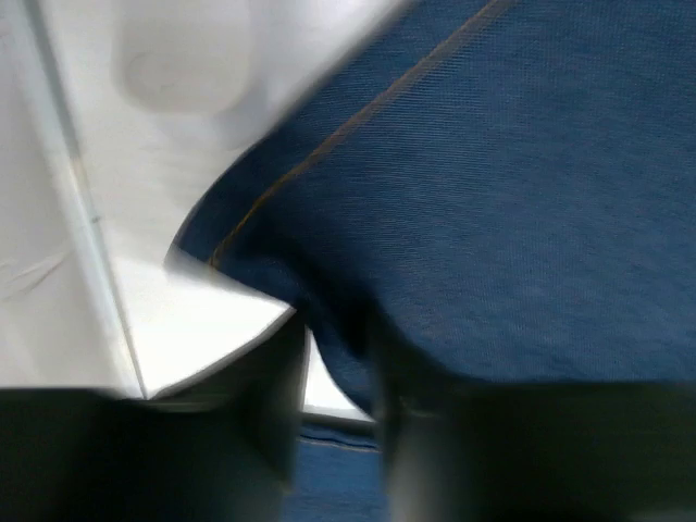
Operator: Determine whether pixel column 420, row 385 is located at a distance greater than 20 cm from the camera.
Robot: no
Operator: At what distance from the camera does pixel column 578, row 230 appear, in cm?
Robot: 11.3 cm
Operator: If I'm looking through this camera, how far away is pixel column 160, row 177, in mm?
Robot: 126 mm
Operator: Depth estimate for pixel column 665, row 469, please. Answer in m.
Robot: 0.029 m
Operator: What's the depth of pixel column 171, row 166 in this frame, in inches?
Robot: 4.8 in
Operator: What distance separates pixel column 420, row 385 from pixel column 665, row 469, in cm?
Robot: 4.9 cm
